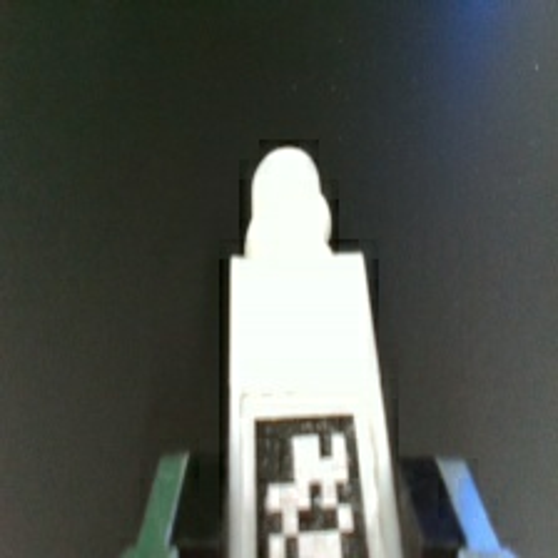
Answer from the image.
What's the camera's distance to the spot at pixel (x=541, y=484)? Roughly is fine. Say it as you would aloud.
ten centimetres
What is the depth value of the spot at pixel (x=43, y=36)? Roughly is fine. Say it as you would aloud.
seventeen centimetres
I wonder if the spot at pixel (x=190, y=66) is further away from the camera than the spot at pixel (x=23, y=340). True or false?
true
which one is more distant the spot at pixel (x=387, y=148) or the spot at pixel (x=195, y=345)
the spot at pixel (x=387, y=148)
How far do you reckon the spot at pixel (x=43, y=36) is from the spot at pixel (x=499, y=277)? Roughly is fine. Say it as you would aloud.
eighteen centimetres
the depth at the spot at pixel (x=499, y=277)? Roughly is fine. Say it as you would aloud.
thirteen centimetres
